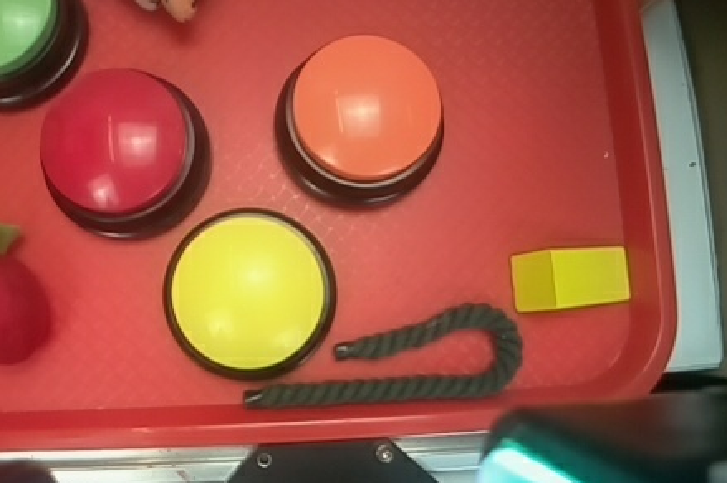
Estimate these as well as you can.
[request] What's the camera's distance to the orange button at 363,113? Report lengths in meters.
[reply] About 0.263 meters.
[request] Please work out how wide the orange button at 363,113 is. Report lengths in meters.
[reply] My estimate is 0.076 meters.
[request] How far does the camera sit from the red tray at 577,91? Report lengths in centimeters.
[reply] The red tray at 577,91 sits about 30.4 centimeters away.
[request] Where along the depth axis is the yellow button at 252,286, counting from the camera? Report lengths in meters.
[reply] About 0.255 meters from the camera.
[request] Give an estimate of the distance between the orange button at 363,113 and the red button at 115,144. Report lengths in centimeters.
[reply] It's about 12.0 centimeters.
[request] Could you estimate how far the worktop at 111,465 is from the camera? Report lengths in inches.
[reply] About 11.4 inches.
